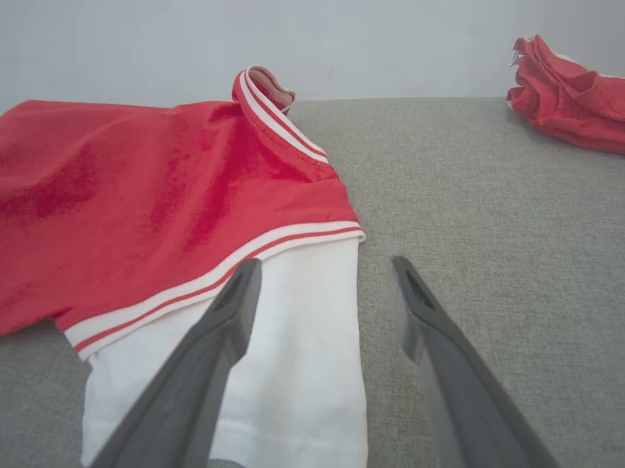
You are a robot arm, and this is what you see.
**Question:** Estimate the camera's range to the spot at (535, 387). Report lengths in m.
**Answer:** About 0.115 metres

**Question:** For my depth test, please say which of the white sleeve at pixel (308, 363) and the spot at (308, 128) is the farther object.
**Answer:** The spot at (308, 128)

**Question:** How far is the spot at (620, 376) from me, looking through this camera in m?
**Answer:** About 0.111 metres

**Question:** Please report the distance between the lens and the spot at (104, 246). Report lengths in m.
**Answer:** About 0.194 metres

